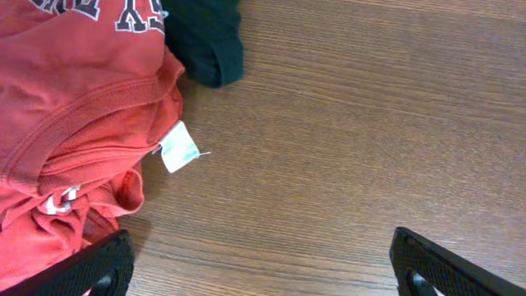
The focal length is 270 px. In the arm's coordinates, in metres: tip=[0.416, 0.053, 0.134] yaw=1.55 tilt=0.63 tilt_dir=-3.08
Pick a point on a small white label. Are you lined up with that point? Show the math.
Small white label: pixel (179, 152)
Where the gripper would land if it went straight down: (271, 214)
Error right in the image: about -0.083 m
Error up in the image: about 0.053 m
Image right, in the arm's axes = (cos(yaw), sin(yaw)) = (cos(1.55), sin(1.55)) = (0.021, 1.000)
Image up, in the arm's axes = (-sin(yaw), cos(yaw)) = (-1.000, 0.021)
Move = error right * image right + error up * image up = -0.083 * (0.021, 1.000) + 0.053 * (-1.000, 0.021) = (-0.055, -0.082) m
New position = tip + move = (0.416, 0.053) + (-0.055, -0.082) = (0.361, -0.029) m
Length of the move = sqrt((-0.055)^2 + (-0.082)^2) = 0.099 m
Lined up (within 0.02 m)? 0.099 >= 0.02, so no
